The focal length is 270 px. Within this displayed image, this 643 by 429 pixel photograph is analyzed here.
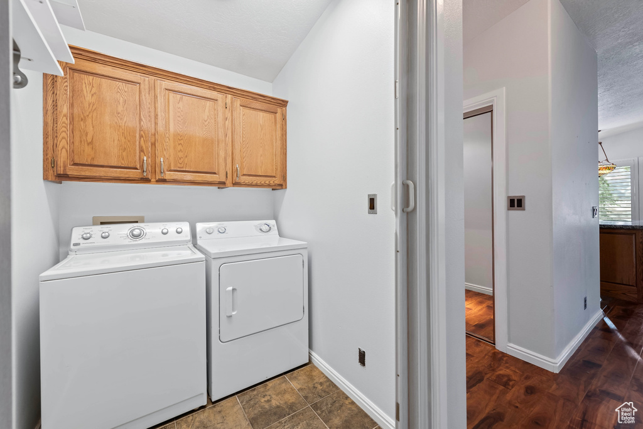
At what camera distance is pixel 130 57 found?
2043mm

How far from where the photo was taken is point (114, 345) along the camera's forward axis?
1.33 meters

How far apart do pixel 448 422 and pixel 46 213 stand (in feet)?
7.48

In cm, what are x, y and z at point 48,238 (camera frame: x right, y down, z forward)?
(-160, 14, 156)

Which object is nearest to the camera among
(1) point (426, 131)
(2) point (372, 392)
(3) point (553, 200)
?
(1) point (426, 131)

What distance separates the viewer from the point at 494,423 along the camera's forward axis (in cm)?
139

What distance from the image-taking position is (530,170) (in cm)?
189

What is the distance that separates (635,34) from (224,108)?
11.7 feet

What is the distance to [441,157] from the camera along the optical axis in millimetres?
971

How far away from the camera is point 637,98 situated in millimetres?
3615

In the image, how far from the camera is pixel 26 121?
1.29 m

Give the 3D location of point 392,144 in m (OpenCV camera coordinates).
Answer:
(0.36, -0.35, 1.33)

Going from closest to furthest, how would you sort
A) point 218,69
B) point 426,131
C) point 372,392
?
1. point 426,131
2. point 372,392
3. point 218,69

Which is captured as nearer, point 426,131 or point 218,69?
point 426,131

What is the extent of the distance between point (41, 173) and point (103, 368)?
1126 mm

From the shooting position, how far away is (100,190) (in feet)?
6.35

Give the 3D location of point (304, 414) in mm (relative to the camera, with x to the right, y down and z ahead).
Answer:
(-97, 1121, 1495)

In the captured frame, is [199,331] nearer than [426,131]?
No

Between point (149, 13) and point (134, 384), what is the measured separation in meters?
2.24

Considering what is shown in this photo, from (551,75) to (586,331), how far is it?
2124mm

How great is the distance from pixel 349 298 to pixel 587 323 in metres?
2.31

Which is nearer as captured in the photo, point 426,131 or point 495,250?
point 426,131

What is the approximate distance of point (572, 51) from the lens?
6.99 feet
